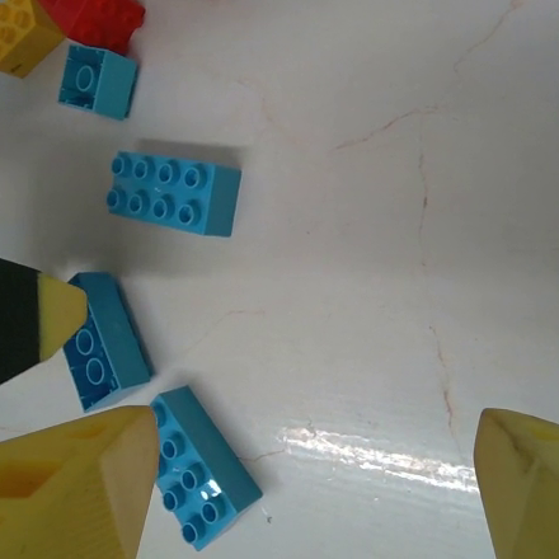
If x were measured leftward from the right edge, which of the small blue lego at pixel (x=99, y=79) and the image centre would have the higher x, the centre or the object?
The object
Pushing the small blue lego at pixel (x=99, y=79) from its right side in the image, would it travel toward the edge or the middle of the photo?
The edge
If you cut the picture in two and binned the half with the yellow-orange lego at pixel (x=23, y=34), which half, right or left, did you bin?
Left
